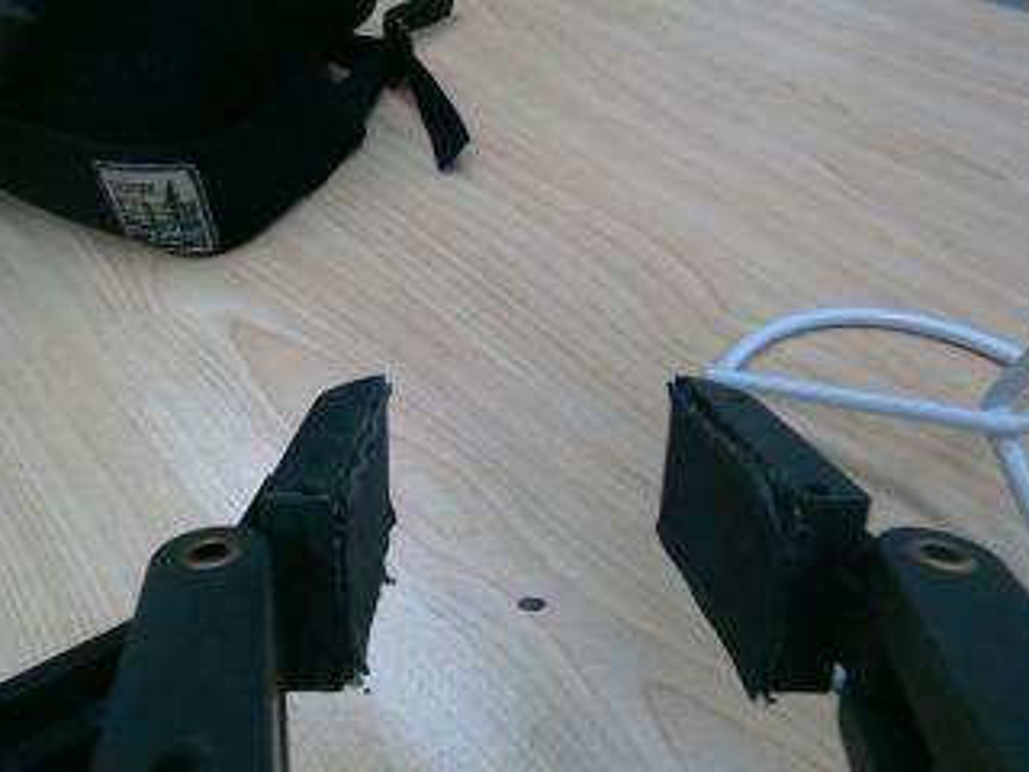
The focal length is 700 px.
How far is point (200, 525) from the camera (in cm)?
17.1
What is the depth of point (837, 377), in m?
0.211
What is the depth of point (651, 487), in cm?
18.4
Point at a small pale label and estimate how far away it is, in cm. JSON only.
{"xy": [159, 204], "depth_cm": 22.3}
